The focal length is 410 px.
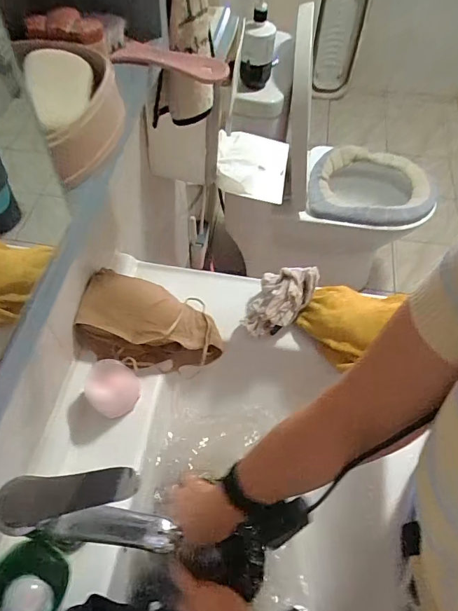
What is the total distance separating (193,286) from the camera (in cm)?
65.7

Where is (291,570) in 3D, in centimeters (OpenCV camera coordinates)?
(8.1, 34.2, 49.2)

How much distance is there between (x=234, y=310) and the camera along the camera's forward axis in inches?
26.02

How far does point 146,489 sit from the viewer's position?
52.3 cm

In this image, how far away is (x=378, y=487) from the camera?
18.42 inches

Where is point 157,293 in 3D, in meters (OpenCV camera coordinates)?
(-0.100, -0.014, 0.574)

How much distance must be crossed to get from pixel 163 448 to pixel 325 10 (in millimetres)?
2289

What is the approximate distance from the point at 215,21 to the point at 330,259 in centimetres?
102.6

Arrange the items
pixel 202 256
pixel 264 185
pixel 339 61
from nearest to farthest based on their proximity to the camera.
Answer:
pixel 264 185, pixel 202 256, pixel 339 61

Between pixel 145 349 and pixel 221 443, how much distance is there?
0.595 ft

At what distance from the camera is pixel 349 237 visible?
152.4 cm

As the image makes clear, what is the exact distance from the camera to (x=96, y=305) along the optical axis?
0.534 metres

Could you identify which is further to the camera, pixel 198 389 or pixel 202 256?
pixel 202 256

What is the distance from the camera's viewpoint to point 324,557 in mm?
439

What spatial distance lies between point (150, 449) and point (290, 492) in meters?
0.242

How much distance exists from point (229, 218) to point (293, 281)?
83.7 cm

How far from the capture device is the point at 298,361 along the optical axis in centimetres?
59.4

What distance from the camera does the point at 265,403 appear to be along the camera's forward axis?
1.996 feet

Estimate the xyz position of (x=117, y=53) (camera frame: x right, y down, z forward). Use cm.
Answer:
(-8.8, -19.2, 34.0)

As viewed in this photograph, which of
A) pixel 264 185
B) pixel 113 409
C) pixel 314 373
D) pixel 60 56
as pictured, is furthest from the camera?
pixel 264 185

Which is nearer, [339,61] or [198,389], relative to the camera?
[198,389]

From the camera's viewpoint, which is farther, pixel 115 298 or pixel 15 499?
pixel 115 298

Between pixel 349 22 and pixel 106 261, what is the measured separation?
2106 millimetres
